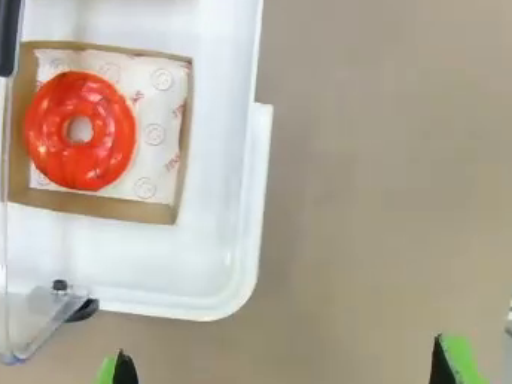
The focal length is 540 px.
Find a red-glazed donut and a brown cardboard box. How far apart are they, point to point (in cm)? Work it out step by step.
Red-glazed donut: at (93, 164), depth ~ 39.8 cm
Brown cardboard box: at (76, 203), depth ~ 41.3 cm
Difference across the image ~ 3.4 cm
Depth difference = 41.3 - 39.8 = 1.5 cm
Straight-line distance = sqrt(difference across the image**2 + depth difference**2) = sqrt(3.4**2 + 1.5**2) = 3.7 cm
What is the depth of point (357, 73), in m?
0.422
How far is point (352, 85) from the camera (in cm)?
42.3
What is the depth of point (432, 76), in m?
0.422
